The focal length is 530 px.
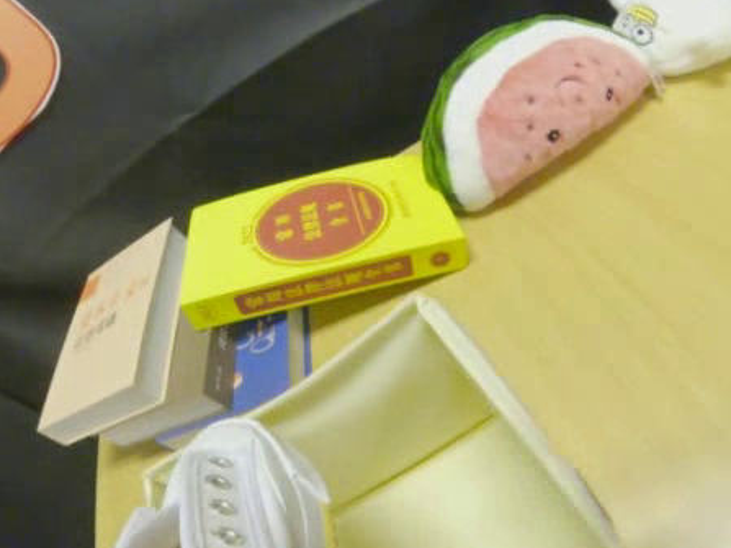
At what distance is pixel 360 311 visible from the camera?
0.500 meters

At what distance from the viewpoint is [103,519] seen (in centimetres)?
46.0

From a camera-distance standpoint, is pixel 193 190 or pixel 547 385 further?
pixel 193 190

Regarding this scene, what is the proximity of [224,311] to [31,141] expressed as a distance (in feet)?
1.415

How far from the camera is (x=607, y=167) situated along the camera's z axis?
492 mm

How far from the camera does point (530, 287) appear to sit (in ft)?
1.424

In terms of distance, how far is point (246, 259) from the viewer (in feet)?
1.577

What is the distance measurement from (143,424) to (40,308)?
42.5 centimetres

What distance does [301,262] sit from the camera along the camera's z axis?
0.465m

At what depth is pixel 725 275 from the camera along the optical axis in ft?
1.135

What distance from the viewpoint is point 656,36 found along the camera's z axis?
47.8 cm

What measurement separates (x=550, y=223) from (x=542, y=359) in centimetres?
16.6

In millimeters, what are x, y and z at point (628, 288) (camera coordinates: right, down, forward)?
(211, 6, 385)

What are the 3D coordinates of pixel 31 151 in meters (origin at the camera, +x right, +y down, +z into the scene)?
(-0.446, -0.214, 0.603)

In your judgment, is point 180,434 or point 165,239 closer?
point 180,434

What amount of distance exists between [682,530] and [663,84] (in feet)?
1.805

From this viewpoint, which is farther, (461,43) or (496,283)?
(461,43)

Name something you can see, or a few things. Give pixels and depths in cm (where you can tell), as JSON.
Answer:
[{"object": "watermelon plush", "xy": [542, 110], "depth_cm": 46.0}, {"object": "white sneaker", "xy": [234, 514], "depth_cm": 13.3}, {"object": "small white plush", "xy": [679, 23]}, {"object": "beige book", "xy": [113, 337], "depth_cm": 47.0}, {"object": "yellow book", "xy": [321, 239], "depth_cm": 48.2}]
